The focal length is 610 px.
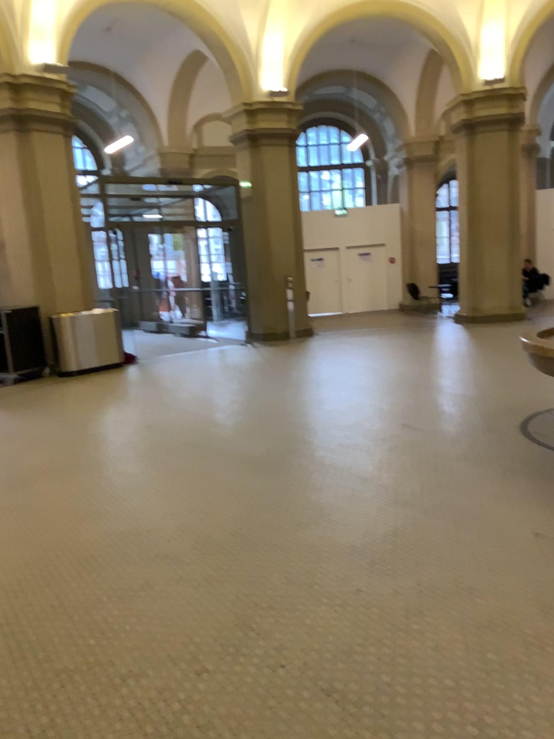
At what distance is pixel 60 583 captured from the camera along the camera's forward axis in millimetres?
3076

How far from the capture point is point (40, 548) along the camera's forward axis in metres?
3.49

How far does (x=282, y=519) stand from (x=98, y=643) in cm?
140

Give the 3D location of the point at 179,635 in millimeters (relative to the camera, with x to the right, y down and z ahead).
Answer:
(-418, 1127, 2572)

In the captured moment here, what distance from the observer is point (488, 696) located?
2102 mm

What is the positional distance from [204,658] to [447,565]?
4.17ft

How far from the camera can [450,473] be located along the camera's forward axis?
13.8 ft

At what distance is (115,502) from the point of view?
13.6ft

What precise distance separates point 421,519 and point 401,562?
534mm

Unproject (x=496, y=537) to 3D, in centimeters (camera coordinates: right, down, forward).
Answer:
(116, 90, 325)

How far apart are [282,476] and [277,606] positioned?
1.73 m

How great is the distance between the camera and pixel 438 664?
229 cm

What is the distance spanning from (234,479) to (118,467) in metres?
1.03

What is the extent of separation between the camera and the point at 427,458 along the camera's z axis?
4.55m

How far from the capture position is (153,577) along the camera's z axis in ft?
10.1

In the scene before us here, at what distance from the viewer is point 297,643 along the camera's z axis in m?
2.46

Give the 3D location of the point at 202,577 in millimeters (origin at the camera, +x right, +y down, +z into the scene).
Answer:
(-379, 1045, 3039)
